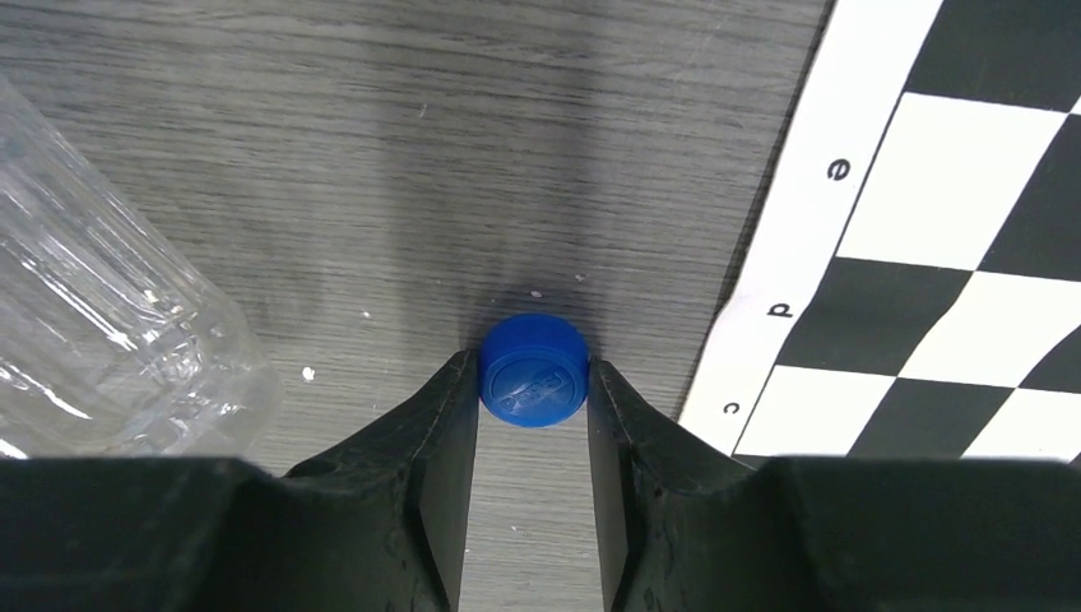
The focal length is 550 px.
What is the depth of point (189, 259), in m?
0.135
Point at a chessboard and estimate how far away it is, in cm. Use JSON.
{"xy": [891, 351], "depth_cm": 15.0}
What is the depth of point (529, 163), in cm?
12.1
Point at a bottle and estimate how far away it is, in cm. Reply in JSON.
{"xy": [140, 376], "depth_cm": 15.7}
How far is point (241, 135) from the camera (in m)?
0.117
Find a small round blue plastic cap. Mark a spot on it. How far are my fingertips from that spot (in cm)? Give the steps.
Where the fingertips would meet: at (532, 370), depth ≈ 14.9 cm
Small round blue plastic cap: at (534, 353), depth ≈ 13.7 cm
Ahead = object depth - fingertip depth = 13.7 - 14.9 = -1.2 cm
Right of the fingertips ≈ 0.1 cm
Down from the fingertips ≈ -0.5 cm
Distance = sqrt(ahead^2 + right^2 + down^2) = sqrt((-1.2)^2 + 0.1^2 + (-0.5)^2) = 1.3 cm
